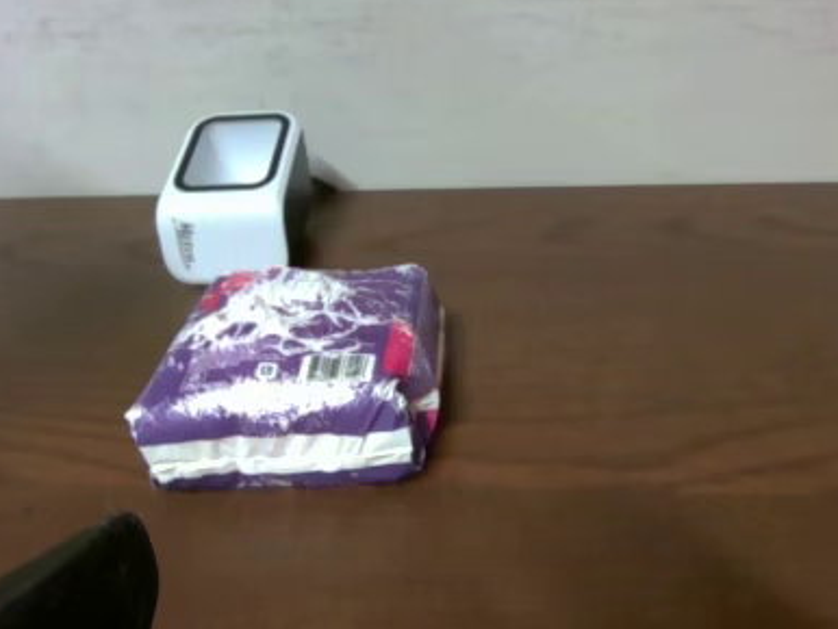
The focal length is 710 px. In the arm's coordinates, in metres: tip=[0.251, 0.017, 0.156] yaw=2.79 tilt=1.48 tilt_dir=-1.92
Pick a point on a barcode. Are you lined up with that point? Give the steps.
Barcode: at (326, 365)
Where the gripper would land if lowered straight down: below the picture
Gap right in the picture ≈ -0.079 m
Gap up in the picture ≈ 0.192 m
Picture right, in the arm's axes = (cos(yaw), sin(yaw)) = (cos(2.79), sin(2.79)) = (-0.939, 0.344)
Picture up, in the arm's axes = (-sin(yaw), cos(yaw)) = (-0.344, -0.939)
Move = gap right × picture right + gap up × picture up = -0.079 × (-0.939, 0.344) + 0.192 × (-0.344, -0.939) = (0.008, -0.207) m
Goal = tip + move = (0.251, 0.017) + (0.008, -0.207) = (0.259, -0.190) m
Distance to move = √(0.008² + (-0.207)²) = 0.207 m
Lined up (within 0.02 m)? 0.207 ≥ 0.02, so no
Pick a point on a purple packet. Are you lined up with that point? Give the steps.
Purple packet: at (287, 402)
Where the gripper would land if lowered straight down: below the picture
Gap right in the picture ≈ -0.093 m
Gap up in the picture ≈ 0.174 m
Picture right, in the arm's axes = (cos(yaw), sin(yaw)) = (cos(2.79), sin(2.79)) = (-0.939, 0.344)
Picture up, in the arm's axes = (-sin(yaw), cos(yaw)) = (-0.344, -0.939)
Move = gap right × picture right + gap up × picture up = -0.093 × (-0.939, 0.344) + 0.174 × (-0.344, -0.939) = (0.027, -0.195) m
Goal = tip + move = (0.251, 0.017) + (0.027, -0.195) = (0.278, -0.178) m
Distance to move = √(0.027² + (-0.195)²) = 0.197 m
Lined up (within 0.02 m)? 0.197 ≥ 0.02, so no
